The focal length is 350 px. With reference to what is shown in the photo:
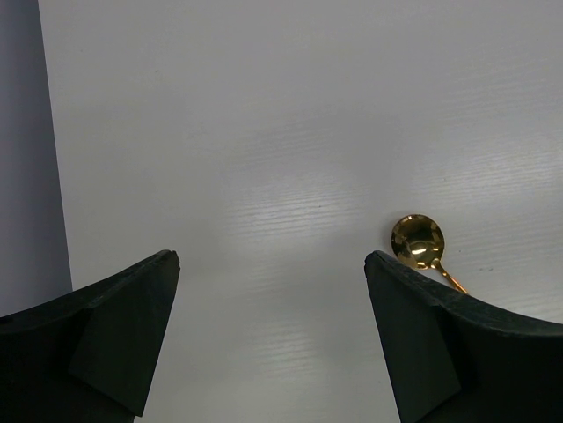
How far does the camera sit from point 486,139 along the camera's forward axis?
0.27 metres

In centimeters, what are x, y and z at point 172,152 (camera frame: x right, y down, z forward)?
(-9.9, -5.7, 30.6)

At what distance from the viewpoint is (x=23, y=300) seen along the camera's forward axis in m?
0.31

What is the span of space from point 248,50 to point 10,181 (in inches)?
9.54

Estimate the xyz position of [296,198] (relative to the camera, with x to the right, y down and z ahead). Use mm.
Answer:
(11, -15, 290)

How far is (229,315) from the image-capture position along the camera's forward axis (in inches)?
11.55

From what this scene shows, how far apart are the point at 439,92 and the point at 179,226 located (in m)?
0.24

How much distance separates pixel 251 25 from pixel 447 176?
211 millimetres

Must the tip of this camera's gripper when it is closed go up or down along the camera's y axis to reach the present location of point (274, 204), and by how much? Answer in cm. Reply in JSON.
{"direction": "up", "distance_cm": 2.6}

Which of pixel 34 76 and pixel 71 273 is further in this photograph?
pixel 34 76

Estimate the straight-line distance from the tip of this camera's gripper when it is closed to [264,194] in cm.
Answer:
14.9

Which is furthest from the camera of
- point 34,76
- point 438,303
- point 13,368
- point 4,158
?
point 34,76

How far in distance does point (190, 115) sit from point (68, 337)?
0.26 meters

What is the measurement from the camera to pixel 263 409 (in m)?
0.29

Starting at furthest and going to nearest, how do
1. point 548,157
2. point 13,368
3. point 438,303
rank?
point 548,157 > point 438,303 > point 13,368

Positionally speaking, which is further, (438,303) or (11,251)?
(11,251)

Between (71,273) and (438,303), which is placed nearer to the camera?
(438,303)

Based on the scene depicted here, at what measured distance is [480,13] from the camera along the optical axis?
27.5 cm

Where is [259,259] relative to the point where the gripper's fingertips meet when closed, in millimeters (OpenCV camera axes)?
(-14, 20, 142)

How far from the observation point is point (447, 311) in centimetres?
7.9

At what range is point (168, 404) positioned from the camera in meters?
0.30

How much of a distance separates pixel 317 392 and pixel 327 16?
316 millimetres

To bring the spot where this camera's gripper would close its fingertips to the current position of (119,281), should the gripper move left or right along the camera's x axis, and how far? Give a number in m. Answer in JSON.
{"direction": "left", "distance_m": 0.044}

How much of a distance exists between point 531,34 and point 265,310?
30.8cm

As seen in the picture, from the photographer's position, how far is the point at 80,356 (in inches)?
3.13

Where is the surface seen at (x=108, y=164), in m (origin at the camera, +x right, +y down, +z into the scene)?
(-0.161, -0.048, 0.314)

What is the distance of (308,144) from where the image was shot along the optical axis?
29.0 cm
